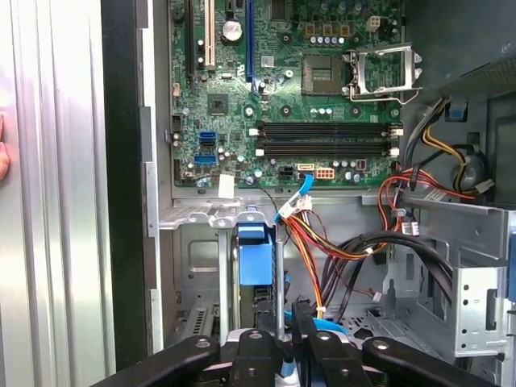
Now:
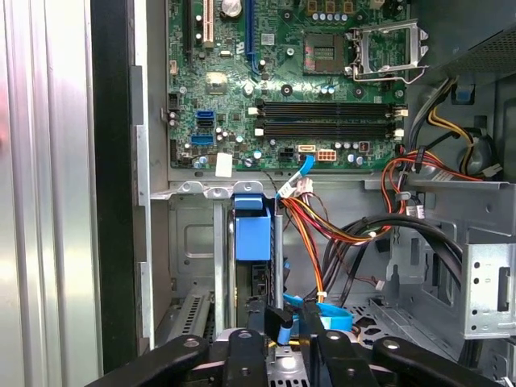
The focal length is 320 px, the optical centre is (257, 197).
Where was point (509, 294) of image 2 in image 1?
[497, 314]
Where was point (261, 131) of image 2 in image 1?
[262, 151]
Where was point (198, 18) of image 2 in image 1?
[200, 42]
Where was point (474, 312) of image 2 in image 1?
[464, 331]
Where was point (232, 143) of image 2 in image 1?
[234, 162]
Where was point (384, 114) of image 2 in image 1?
[381, 132]
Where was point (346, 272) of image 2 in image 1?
[344, 284]
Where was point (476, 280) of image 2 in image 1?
[465, 302]
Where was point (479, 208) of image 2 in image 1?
[469, 230]
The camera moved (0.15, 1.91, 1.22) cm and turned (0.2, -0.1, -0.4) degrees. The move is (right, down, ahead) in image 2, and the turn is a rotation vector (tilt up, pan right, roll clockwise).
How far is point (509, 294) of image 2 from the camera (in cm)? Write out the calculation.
Same point in image 1: (497, 314)
Lens distortion: small
Without the rotation = (497, 314) rotated by (-0.2, 0.1, 0.4) degrees = (497, 317)
Disparity in y = 317 − 294 = 23 px
Pixels from centre = 317 − 197 = 120 px
Depth = (focal length × move down − pixels from centre × move ahead) ÷ disparity = (320 × 1.91 − 120 × 1.22) ÷ 23 = (611.2 − 146.4) ÷ 23 = 464.8 ÷ 23 = 20.2 cm
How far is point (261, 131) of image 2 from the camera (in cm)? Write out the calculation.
Same point in image 1: (262, 151)
Lens distortion: small
Without the rotation = (262, 151) rotated by (-0.2, 0.1, 0.4) degrees = (263, 152)
Disparity in y = 152 − 131 = 21 px
Pixels from centre = 152 − 197 = -45 px
Depth = (focal length × move down − pixels from centre × move ahead) ÷ disparity = (320 × 1.91 − (-45) × 1.22) ÷ 21 = (611.2 − (-54.9)) ÷ 21 = 666.1 ÷ 21 = 31.7 cm
